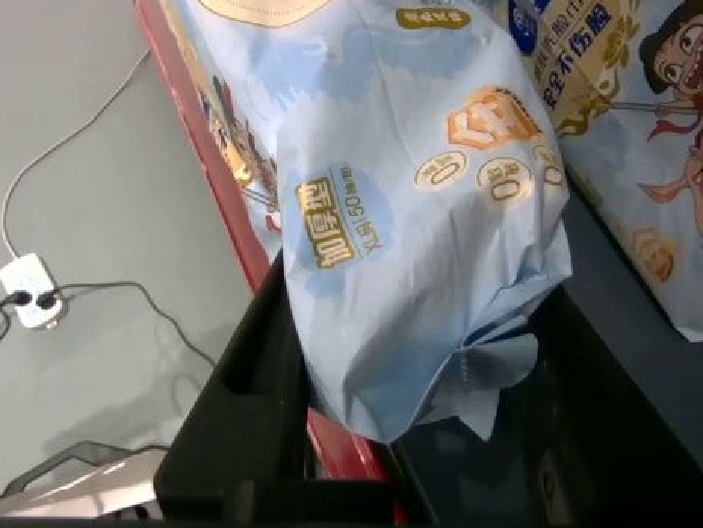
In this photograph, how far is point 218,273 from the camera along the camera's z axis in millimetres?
1208

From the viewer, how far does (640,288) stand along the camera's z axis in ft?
0.661

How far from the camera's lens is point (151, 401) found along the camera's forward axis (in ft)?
3.666

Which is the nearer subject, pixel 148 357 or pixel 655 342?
pixel 655 342

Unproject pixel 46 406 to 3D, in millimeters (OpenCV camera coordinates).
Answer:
(-689, 321, 1132)

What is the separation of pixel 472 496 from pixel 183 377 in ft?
3.491

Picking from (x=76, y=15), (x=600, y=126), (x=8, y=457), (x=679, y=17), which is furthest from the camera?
(x=76, y=15)

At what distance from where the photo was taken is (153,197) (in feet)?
4.190

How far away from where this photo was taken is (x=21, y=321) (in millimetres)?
1183

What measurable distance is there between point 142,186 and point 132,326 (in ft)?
1.187

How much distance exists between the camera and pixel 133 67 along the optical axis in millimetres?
1402

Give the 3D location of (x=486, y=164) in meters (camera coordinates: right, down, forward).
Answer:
(0.025, -0.019, 0.092)

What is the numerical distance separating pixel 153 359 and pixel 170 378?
0.063m

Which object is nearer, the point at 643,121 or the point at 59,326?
the point at 643,121

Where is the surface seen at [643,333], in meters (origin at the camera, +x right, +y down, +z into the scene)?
(0.115, 0.028, 0.194)

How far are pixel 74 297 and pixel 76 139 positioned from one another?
0.435 meters

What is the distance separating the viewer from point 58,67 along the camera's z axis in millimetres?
1408

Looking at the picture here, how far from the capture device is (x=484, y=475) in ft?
0.564

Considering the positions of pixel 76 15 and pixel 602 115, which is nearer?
pixel 602 115

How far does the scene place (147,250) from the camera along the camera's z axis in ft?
4.051

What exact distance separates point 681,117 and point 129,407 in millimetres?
1193

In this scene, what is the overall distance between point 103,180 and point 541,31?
1.320 metres

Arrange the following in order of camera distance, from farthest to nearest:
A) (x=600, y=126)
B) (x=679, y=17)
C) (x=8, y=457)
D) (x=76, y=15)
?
(x=76, y=15) → (x=8, y=457) → (x=600, y=126) → (x=679, y=17)
